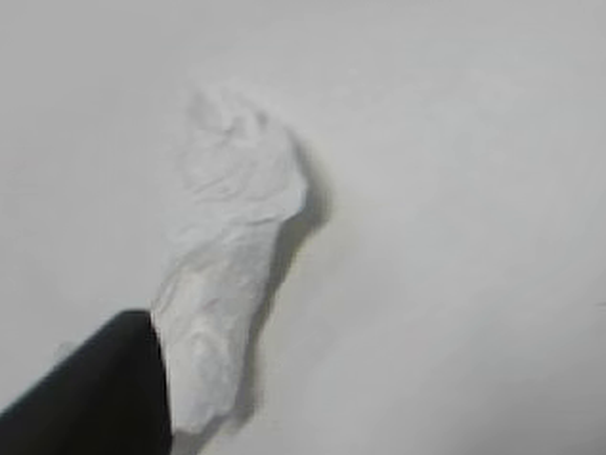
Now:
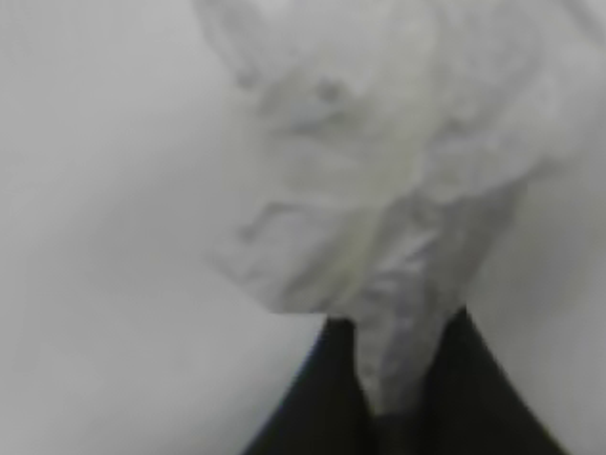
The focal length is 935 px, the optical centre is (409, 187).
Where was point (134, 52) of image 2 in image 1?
[101, 193]
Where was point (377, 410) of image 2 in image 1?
on the gripper
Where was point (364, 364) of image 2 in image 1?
on the gripper
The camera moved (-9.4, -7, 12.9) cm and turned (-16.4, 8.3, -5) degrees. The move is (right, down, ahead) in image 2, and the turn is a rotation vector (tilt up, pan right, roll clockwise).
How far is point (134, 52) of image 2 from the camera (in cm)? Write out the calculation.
Same point in image 1: (101, 193)
Lens distortion: small
With the camera's turn undone = (101, 193) rotated by (16.4, -8.3, 5) degrees = (-64, -127)
Parallax in x = -64 - 134 = -198 px
Pixels from centre = -64 - 409 = -473 px
Depth = (focal length * move right - pixels from centre * move ahead) / parallax = (935 * (-9.4) - (-473) * 12.9) / (-198) = (-8789 - (-6101.7)) / (-198) = -2687.3 / (-198) = 13.6 cm
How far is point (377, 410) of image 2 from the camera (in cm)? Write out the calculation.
Same point in image 1: it moves with the camera, so can't triangulate
Depth ~ 10.4 cm
